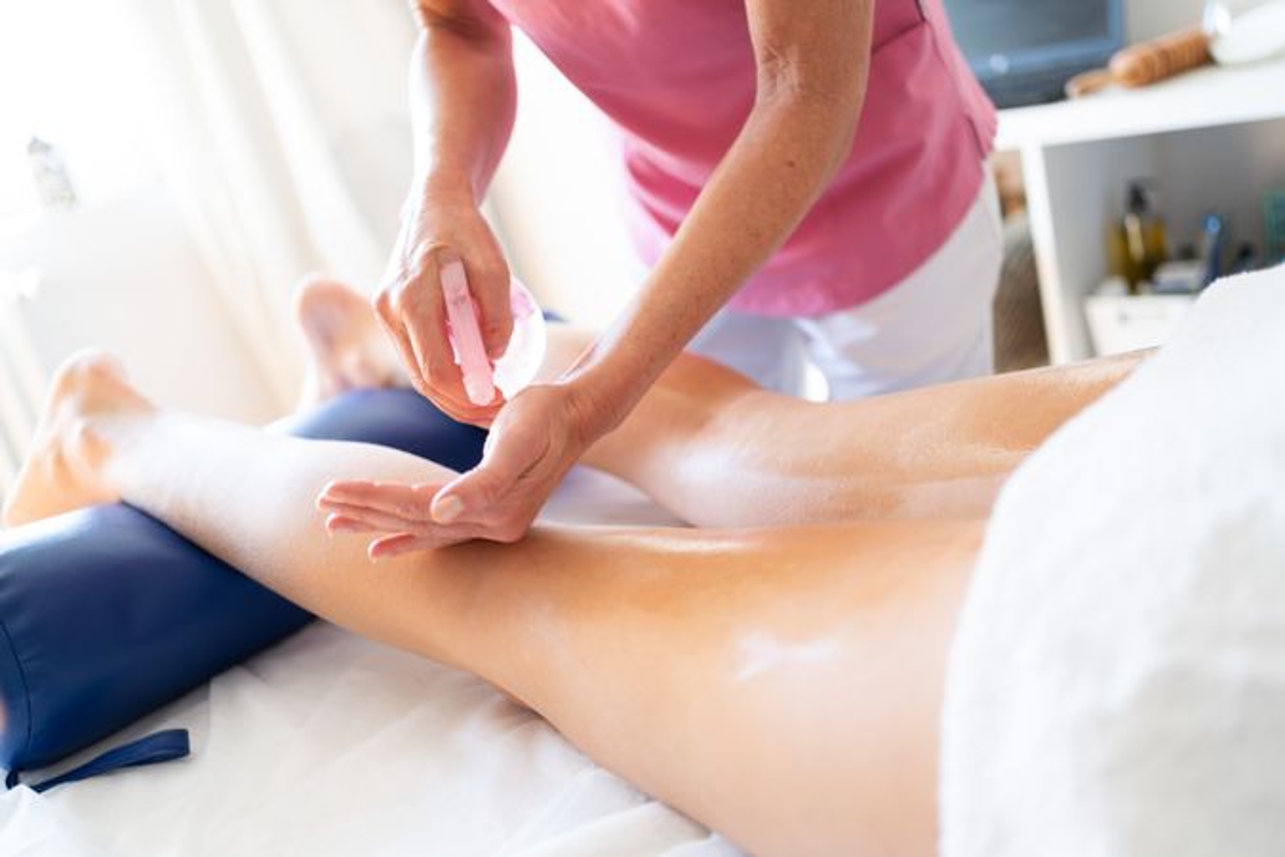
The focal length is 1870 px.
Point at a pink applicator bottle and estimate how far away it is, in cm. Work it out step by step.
Position in the image: (473, 347)
Edges: (452, 261), (518, 391)
Span in pixels = √((518 - 452)² + (391 - 261)²) = 146 px
Actual span ≈ 10.3 cm
Distance = focal length × actual span / span in pixels = 1870 × 10.3 / 146 = 131.9 cm
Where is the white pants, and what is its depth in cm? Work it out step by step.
Position in the image: (882, 324)
Edges: (695, 351), (996, 282)
Span in pixels = √((996 - 695)² + (351 - 282)²) = 309 px
Actual span ≈ 27.8 cm
Distance = focal length × actual span / span in pixels = 1870 × 27.8 / 309 = 168.2 cm
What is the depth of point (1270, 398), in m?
0.99
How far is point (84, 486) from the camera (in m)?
1.70
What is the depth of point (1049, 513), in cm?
100.6
